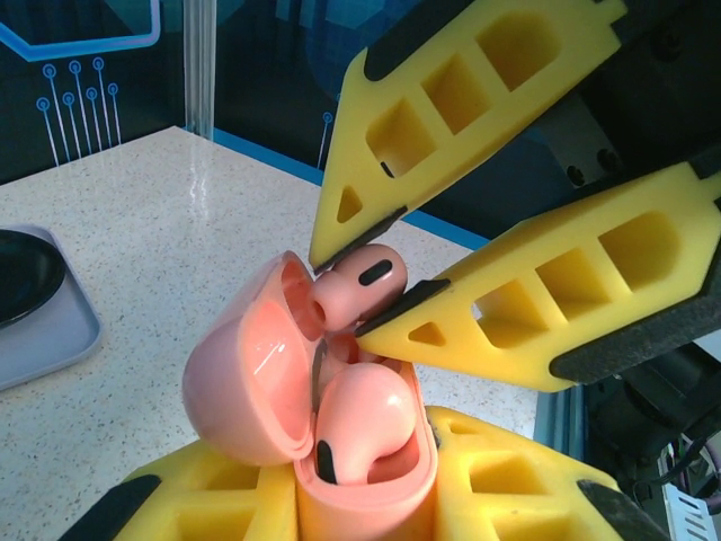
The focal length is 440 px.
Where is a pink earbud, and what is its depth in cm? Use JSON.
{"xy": [366, 414], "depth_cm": 6.2}
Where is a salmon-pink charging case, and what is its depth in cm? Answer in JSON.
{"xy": [246, 378], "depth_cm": 5.3}
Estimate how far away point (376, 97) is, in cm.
7.4
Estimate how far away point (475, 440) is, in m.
0.072
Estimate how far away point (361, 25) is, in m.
0.654
